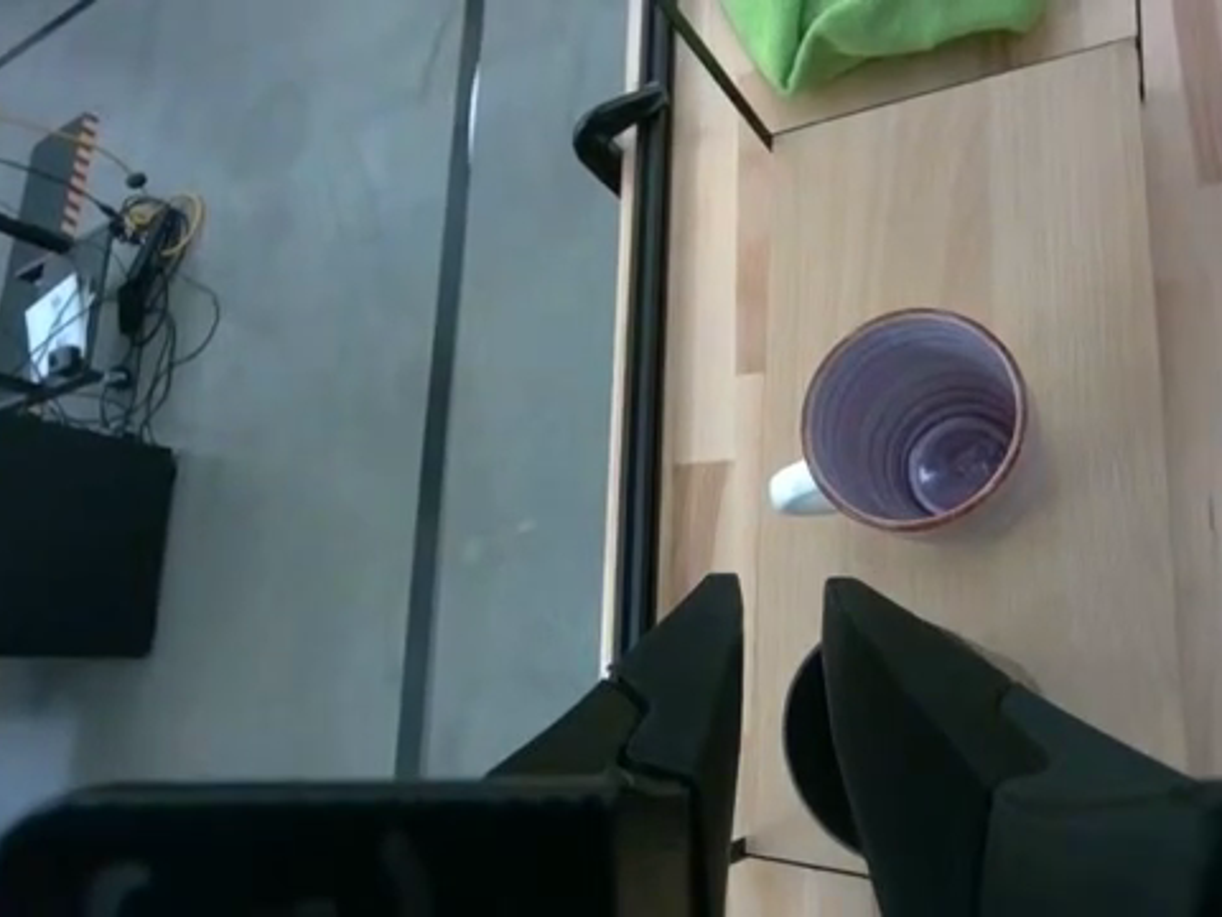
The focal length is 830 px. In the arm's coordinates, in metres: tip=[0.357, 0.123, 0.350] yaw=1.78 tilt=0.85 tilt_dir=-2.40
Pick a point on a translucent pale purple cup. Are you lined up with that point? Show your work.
Translucent pale purple cup: pixel (917, 396)
Where the gripper would land, going straight down: (1099, 729)
Error right in the picture ≈ -0.043 m
Error up in the picture ≈ 0.141 m
Picture right, in the arm's axes = (cos(yaw), sin(yaw)) = (cos(1.78), sin(1.78)) = (-0.208, 0.978)
Picture up, in the arm's axes = (-sin(yaw), cos(yaw)) = (-0.978, -0.208)
Move = error right · picture right + error up · picture up = -0.043 · (-0.208, 0.978) + 0.141 · (-0.978, -0.208) = (-0.129, -0.071) m
New position = tip + move = (0.357, 0.123) + (-0.129, -0.071) = (0.228, 0.052) m
Distance to move = √((-0.129)² + (-0.071)²) = 0.147 m
Lined up (within 0.02 m)? 0.147 ≥ 0.02, so no
